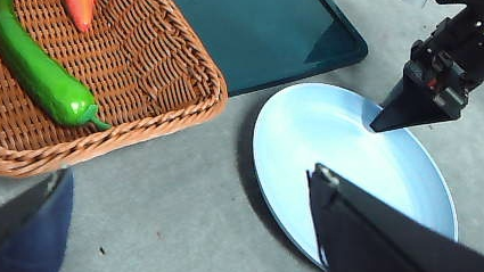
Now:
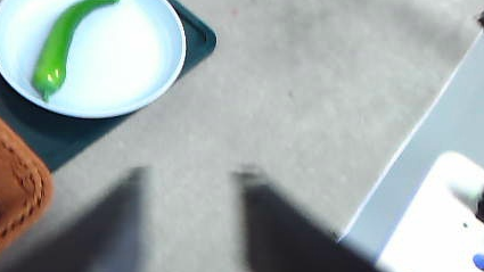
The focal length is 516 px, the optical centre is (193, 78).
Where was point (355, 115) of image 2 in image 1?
out of view
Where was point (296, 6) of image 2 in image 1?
hidden
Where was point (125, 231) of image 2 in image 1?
on the gripper
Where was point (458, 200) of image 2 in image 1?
out of view
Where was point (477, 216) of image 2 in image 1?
out of view
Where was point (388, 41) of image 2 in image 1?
out of view
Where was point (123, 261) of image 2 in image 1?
on the gripper
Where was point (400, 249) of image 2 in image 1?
out of view
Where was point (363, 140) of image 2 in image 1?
out of view
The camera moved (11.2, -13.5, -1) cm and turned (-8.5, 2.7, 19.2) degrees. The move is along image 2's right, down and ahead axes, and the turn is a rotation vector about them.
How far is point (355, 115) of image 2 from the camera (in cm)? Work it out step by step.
Match in image 1: out of view, so can't triangulate
Depth: about 59.1 cm
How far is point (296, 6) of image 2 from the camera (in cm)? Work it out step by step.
Match in image 1: hidden, so can't triangulate
Depth: about 68.2 cm
